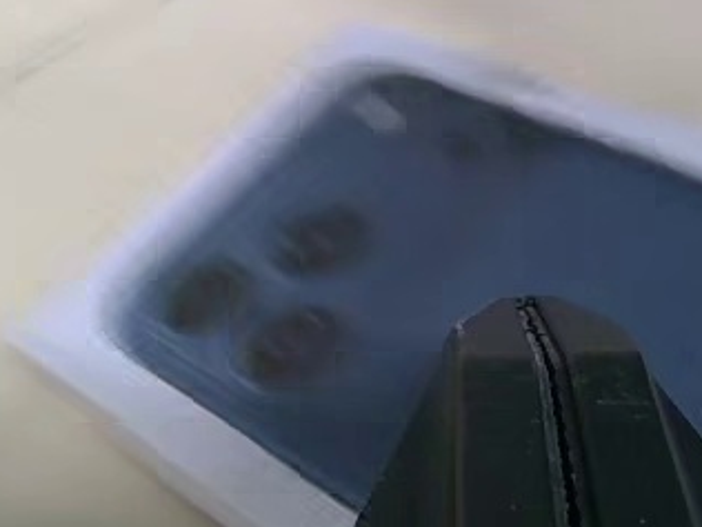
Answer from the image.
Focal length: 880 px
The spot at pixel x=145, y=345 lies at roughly 15 cm from the camera.
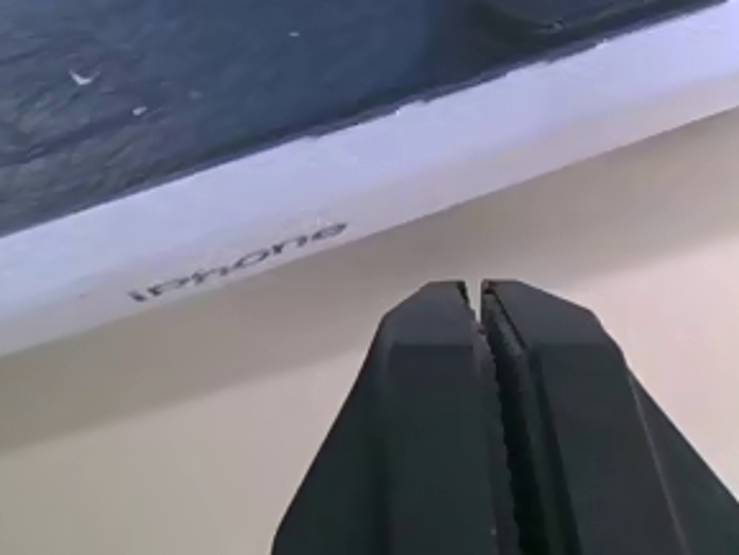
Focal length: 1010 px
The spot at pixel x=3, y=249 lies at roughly 12 cm from the camera.
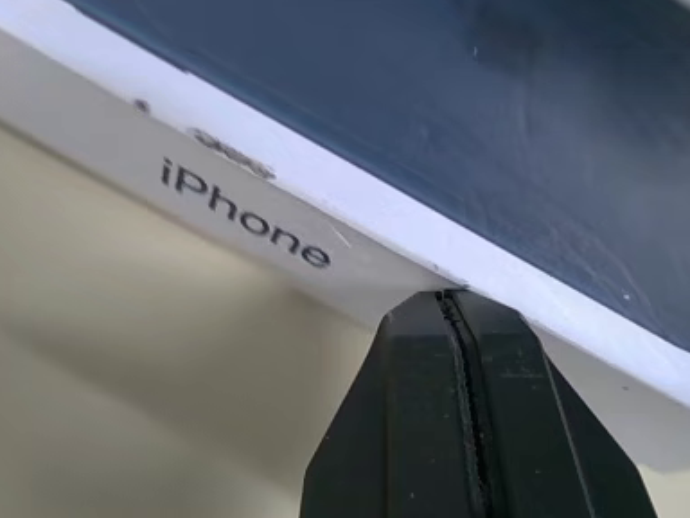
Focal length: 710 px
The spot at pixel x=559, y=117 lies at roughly 12 cm from the camera.
